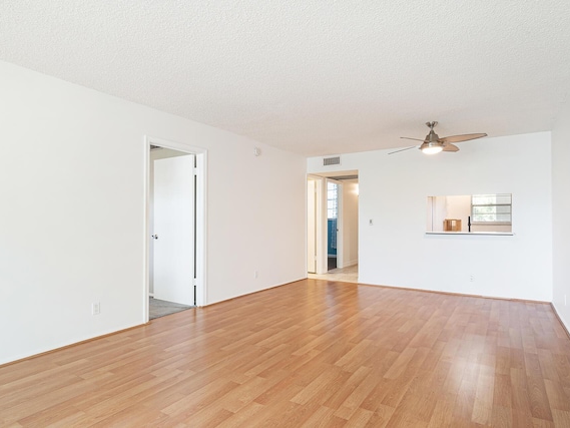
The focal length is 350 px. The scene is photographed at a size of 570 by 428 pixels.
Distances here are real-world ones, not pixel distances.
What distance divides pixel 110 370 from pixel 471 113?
15.4ft

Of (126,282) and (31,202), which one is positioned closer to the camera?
(31,202)

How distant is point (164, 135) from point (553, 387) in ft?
14.7

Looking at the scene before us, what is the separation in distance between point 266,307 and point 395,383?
2.54 meters

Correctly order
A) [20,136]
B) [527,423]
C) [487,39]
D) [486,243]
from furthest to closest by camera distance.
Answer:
[486,243] → [20,136] → [487,39] → [527,423]

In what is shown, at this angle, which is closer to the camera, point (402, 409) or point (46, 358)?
point (402, 409)

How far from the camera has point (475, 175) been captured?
223 inches

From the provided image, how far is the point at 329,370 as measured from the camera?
2.82 meters

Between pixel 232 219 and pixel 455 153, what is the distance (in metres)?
3.81

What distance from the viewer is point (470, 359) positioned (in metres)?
3.05

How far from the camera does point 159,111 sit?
4252mm

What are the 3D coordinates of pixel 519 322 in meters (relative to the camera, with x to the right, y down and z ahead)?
(2.81, 1.30, 4.18)

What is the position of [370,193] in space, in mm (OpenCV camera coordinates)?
(1609, -378, 6587)

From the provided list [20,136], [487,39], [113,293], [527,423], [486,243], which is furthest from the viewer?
[486,243]

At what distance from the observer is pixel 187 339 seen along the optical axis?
3.56 metres

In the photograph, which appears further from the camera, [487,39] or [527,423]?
[487,39]

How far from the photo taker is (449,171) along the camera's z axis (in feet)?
19.2

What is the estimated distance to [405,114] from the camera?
14.1 ft

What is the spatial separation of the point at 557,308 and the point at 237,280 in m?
4.40

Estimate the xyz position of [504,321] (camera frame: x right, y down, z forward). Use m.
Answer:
(2.67, 1.30, 4.23)

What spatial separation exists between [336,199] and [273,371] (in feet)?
22.0

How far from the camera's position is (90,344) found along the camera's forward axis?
3.40m

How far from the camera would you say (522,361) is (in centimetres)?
301
